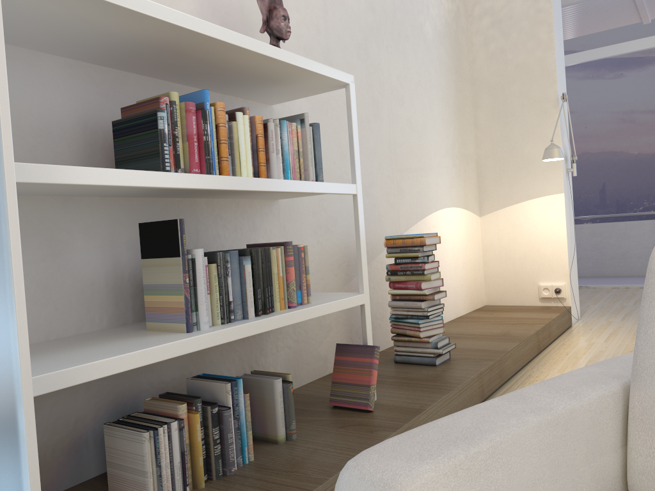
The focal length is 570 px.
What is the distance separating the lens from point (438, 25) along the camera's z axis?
442cm

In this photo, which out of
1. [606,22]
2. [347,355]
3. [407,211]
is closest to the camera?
[347,355]

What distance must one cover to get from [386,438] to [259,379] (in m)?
0.49

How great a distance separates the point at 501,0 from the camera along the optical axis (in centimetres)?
480

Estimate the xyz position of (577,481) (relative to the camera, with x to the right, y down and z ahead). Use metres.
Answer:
(0.42, 0.40, 0.96)

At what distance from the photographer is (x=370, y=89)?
3.47 meters

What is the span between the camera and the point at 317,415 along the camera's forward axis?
2290 millimetres

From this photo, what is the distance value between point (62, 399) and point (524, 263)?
156 inches

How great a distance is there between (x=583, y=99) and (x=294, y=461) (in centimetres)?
1139

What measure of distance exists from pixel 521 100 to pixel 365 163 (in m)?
2.10

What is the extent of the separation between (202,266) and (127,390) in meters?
0.58

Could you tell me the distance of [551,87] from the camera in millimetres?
4618

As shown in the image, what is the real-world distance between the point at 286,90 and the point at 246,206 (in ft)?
1.72

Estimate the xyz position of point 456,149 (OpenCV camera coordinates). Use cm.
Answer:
(105, -78, 461)

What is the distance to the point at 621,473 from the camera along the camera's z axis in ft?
3.40

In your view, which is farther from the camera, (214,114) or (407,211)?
(407,211)

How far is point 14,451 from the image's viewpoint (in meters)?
0.97

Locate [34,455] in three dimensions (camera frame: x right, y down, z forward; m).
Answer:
(-0.52, 0.37, 1.00)

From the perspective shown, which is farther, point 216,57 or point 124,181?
point 216,57

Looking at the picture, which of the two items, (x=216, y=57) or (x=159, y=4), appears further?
(x=216, y=57)

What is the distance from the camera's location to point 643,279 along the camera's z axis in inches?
284

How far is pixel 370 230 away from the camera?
134 inches

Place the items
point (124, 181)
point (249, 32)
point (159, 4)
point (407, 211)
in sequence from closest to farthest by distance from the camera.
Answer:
point (124, 181) → point (159, 4) → point (249, 32) → point (407, 211)
